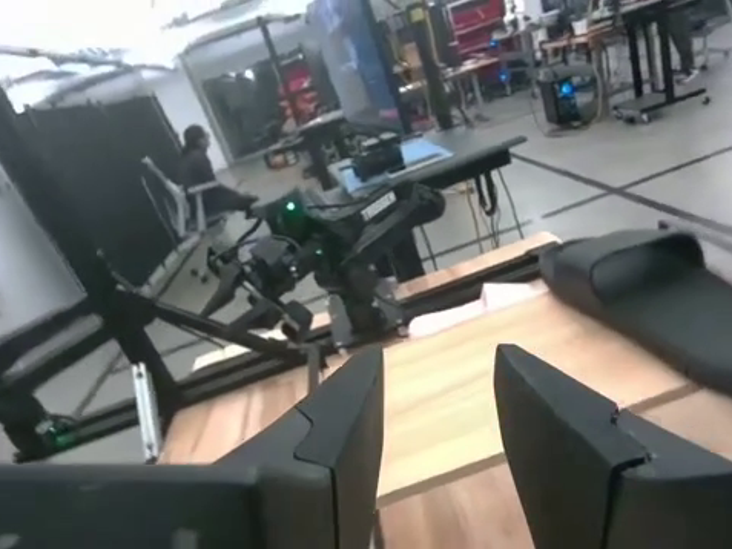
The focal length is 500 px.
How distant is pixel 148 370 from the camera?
828mm

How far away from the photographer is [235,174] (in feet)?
14.823

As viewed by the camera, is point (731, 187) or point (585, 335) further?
point (731, 187)

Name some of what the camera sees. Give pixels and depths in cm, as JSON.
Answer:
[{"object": "wooden board", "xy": [436, 413], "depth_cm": 42.2}]

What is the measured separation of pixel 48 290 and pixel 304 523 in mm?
4777

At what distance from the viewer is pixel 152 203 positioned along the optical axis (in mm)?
4320

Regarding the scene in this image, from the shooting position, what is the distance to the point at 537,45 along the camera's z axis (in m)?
5.612

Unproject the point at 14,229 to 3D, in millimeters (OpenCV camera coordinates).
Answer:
(-2705, -348, 3935)

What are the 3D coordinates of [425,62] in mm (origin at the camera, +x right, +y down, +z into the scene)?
(192, -675, 1570)

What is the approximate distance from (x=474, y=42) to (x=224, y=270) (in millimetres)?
5852

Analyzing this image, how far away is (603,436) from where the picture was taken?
0.063 meters

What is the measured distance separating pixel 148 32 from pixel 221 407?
443.8 centimetres

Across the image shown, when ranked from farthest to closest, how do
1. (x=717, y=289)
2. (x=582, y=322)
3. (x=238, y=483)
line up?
(x=582, y=322) → (x=717, y=289) → (x=238, y=483)

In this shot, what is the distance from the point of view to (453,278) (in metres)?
0.973

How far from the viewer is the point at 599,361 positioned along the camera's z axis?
1.338 feet

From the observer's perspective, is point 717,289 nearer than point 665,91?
Yes

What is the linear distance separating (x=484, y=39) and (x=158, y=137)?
3.748 meters

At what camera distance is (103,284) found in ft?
2.521
